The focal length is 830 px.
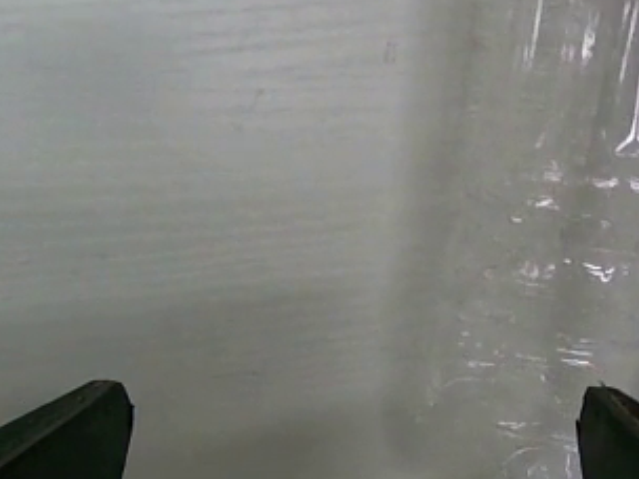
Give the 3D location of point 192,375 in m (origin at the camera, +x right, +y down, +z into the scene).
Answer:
(-0.036, 0.039, 0.238)

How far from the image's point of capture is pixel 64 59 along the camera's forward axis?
21.7cm

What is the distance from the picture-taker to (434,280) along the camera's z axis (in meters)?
0.25

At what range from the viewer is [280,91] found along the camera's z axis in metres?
0.23

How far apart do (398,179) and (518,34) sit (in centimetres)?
5.5

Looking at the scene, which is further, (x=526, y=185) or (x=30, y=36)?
(x=526, y=185)

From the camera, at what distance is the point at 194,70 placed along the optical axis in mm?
225

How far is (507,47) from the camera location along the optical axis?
0.24 m

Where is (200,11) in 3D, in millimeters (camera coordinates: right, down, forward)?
(-31, -59, 223)

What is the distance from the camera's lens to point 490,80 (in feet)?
0.80

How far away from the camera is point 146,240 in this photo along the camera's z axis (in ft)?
0.75

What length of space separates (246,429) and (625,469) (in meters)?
0.15

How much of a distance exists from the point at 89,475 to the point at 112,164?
111mm

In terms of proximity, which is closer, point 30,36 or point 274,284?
point 30,36

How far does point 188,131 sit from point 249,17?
34 millimetres

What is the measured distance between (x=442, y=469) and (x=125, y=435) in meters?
0.14

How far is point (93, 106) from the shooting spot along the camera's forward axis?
22.1cm

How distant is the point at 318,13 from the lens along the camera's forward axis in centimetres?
23.1

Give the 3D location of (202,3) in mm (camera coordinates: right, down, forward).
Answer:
(-30, -61, 223)

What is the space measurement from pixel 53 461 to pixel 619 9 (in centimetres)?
19.7
